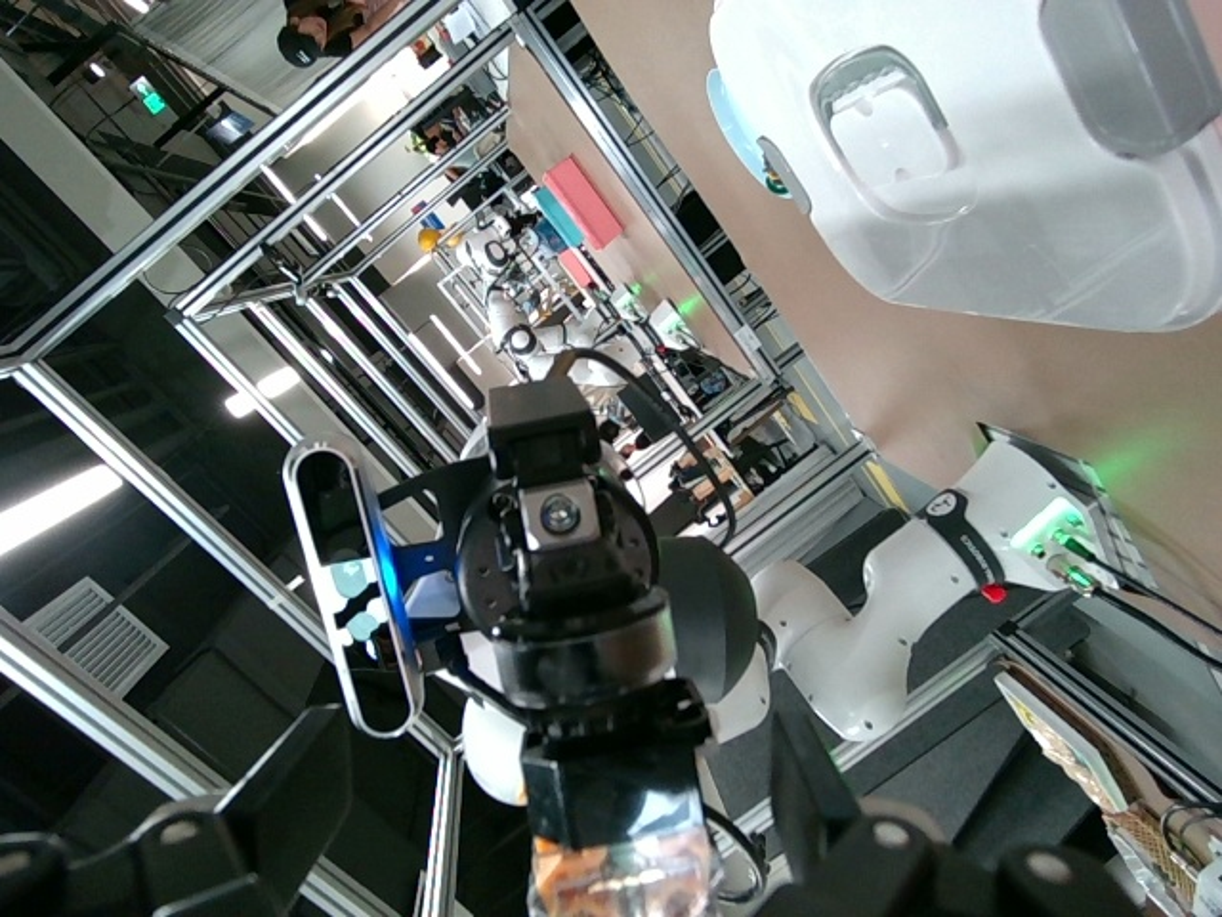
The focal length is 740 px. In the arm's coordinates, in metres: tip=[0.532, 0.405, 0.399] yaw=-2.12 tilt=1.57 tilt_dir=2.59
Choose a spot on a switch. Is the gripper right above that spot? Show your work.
Switch: at (623, 872)
Going straight down, the gripper lands: right of the image
Offset right in the image ~ 0.091 m (as if seen from straight overhead; perspective puts the point's pixel left of the landing spot)
Offset up in the image ~ -0.099 m
Image right, in the arm's axes = (cos(yaw), sin(yaw)) = (cos(-2.12), sin(-2.12)) = (-0.522, -0.853)
Image up, in the arm's axes = (-sin(yaw), cos(yaw)) = (0.853, -0.522)
Move = offset right * image right + offset up * image up = 0.091 * (-0.522, -0.853) + (-0.099) * (0.853, -0.522) = (-0.132, -0.026) m
Target = tip + move = (0.532, 0.405) + (-0.132, -0.026) = (0.400, 0.379) m
Length of the move = sqrt((-0.132)**2 + (-0.026)**2) = 0.135 m
Lined up (within 0.02 m)? 0.135 >= 0.02, so no
